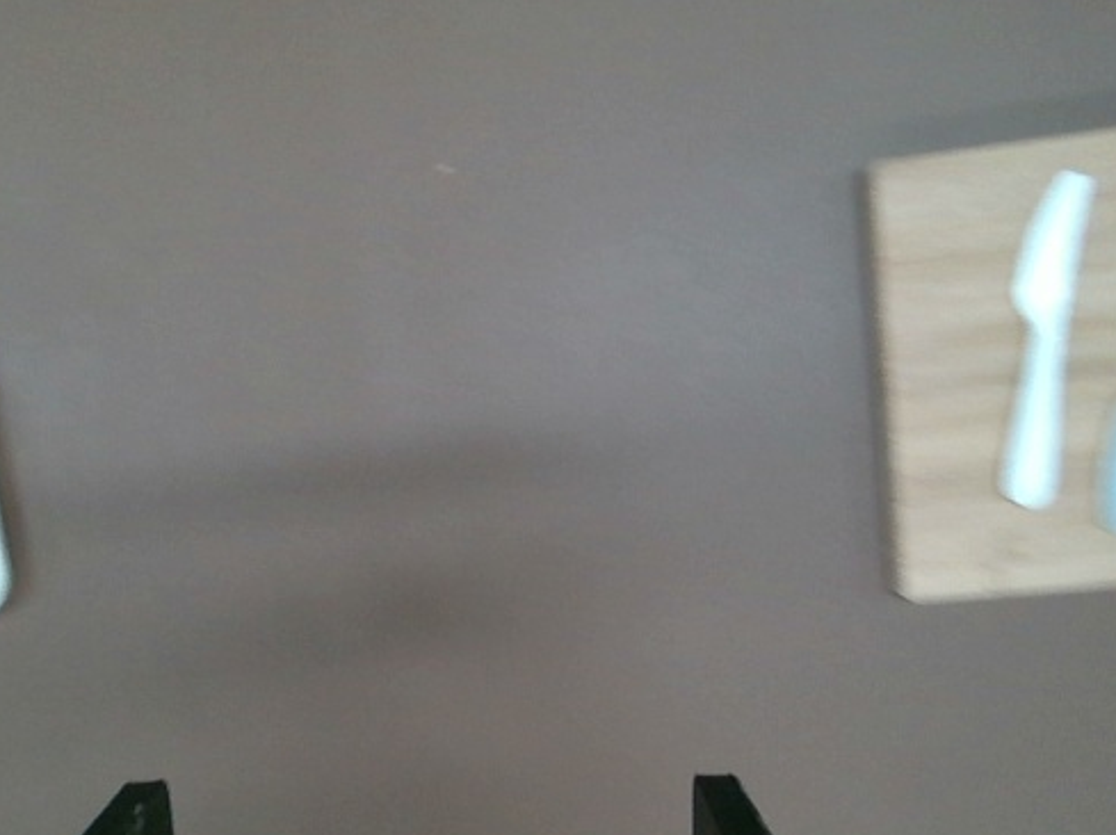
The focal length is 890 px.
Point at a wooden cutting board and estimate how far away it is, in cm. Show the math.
Pixel: (950, 211)
Opposite edges: (1041, 139), (1070, 589)
Size in the image = sqrt((1070 - 1041)^2 + (589 - 139)^2) = 451 px
Real size ≈ 24.0 cm
Depth = focal length * real size / size in the image = 890 * 24.0 / 451 = 47.4 cm
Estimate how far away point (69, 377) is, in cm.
53.3
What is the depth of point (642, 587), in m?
0.513
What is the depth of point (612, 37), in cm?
48.0
